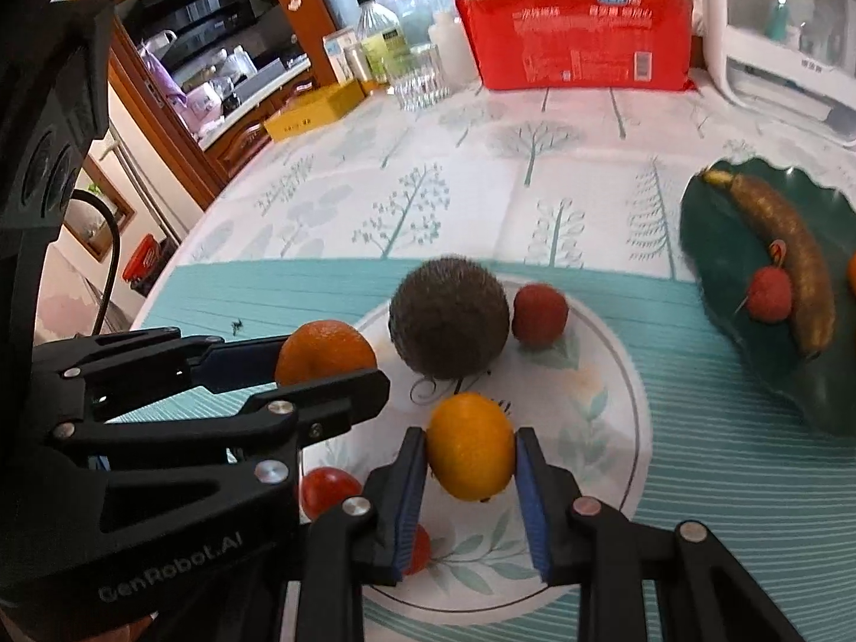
Q1. Which sits further from the lens, the yellow-orange fruit located at (471, 445) or the brown hairy fruit located at (448, 324)?
A1. brown hairy fruit

Q2. Which sits further from the lens, the dark green leaf dish or the yellow box?
A2. yellow box

Q3. Let me check the distance from the red lychee located at (539, 315) to the brown hairy fruit located at (448, 324). I need it in centimeters.
A3. 4.8

Q4. Planning a pinch grasp on the brown hairy fruit located at (448, 324): how wide is it, in centimeters?
A4. 5.8

Q5. Compute the depth of the red lychee in camera coordinates. I need it in centimeters.
A5. 17.6

Q6. Tell me the width of the yellow-orange fruit located at (471, 445) in the real world. I need it in centimeters.
A6. 2.8

